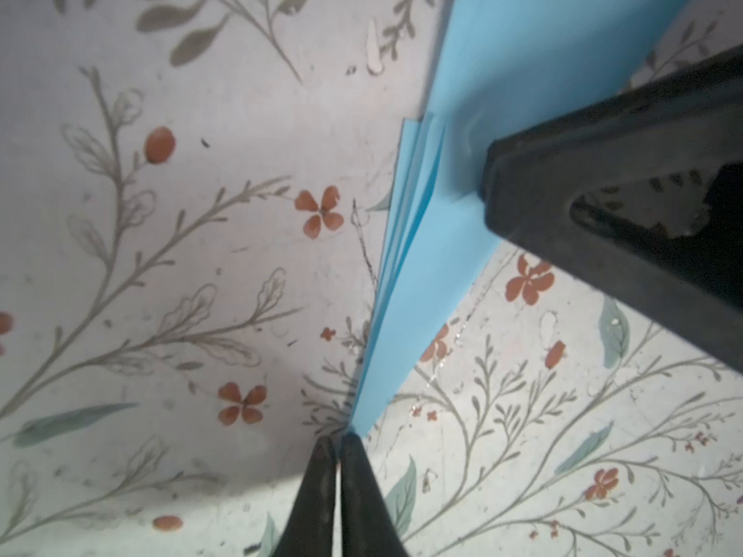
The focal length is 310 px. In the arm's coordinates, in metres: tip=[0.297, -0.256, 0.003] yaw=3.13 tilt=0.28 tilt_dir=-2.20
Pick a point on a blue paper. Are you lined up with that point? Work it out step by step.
Blue paper: pixel (535, 59)
Spot straight below the gripper: (335, 446)
Offset right in the picture ≈ 0.054 m
Offset up in the picture ≈ 0.104 m
Picture right, in the arm's axes = (cos(yaw), sin(yaw)) = (cos(3.13), sin(3.13)) = (-1.000, 0.012)
Picture up, in the arm's axes = (-sin(yaw), cos(yaw)) = (-0.012, -1.000)
Move = offset right · picture right + offset up · picture up = 0.054 · (-1.000, 0.012) + 0.104 · (-0.012, -1.000) = (-0.055, -0.103) m
Target = tip + move = (0.297, -0.256) + (-0.055, -0.103) = (0.242, -0.359) m
Distance to move = √((-0.055)² + (-0.103)²) = 0.117 m
Lined up (within 0.02 m)? 0.117 ≥ 0.02, so no
